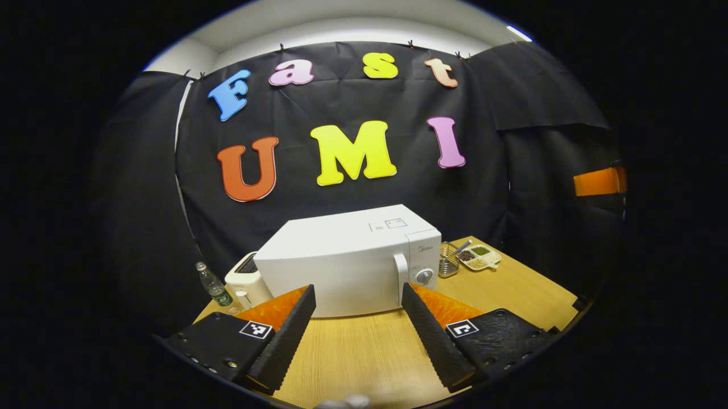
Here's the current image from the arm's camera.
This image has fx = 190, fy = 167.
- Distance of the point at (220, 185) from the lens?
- 623 mm
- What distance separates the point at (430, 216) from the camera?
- 813 mm
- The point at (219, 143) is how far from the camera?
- 587 mm
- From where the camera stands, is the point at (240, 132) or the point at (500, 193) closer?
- the point at (240, 132)
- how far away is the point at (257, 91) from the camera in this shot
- 587 mm
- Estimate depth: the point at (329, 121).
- 703 mm
